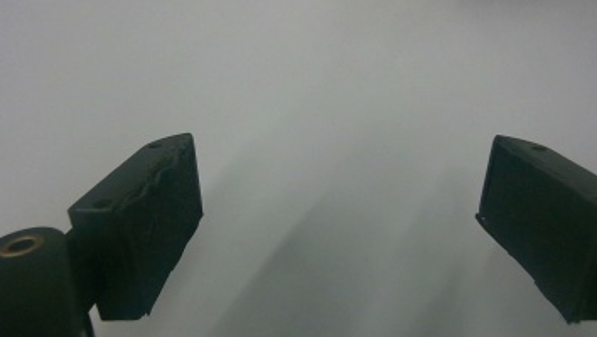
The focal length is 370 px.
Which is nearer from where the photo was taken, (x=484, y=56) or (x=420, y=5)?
(x=484, y=56)

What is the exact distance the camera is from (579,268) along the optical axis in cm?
6.2

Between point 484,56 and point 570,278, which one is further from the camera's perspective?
point 484,56

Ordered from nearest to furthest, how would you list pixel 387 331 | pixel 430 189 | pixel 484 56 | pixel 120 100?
1. pixel 387 331
2. pixel 430 189
3. pixel 484 56
4. pixel 120 100

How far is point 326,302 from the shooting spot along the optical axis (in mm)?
110

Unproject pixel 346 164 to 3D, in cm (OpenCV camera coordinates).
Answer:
(1.8, -0.2, 13.5)

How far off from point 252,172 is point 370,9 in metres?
0.104

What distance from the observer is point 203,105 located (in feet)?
0.536

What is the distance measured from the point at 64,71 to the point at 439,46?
185mm

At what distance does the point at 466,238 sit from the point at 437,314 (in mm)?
26

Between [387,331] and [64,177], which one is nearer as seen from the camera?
[387,331]

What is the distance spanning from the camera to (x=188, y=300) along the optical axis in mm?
118

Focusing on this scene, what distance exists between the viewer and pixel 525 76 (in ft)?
0.466

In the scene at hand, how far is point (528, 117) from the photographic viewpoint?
0.433ft

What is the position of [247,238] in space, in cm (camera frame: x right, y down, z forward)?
(-1.7, 2.4, 12.6)

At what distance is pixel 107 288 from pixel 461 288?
9.2 cm

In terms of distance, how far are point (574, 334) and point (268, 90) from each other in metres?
0.136

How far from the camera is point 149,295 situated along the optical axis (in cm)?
7.1

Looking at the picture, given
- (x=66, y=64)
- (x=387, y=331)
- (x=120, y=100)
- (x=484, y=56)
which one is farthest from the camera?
(x=66, y=64)

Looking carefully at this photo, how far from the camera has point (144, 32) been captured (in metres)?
0.199

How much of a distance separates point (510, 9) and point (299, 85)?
4.09 inches

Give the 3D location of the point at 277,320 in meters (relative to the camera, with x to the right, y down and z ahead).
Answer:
(-0.006, 0.046, 0.110)

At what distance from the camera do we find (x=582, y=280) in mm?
62
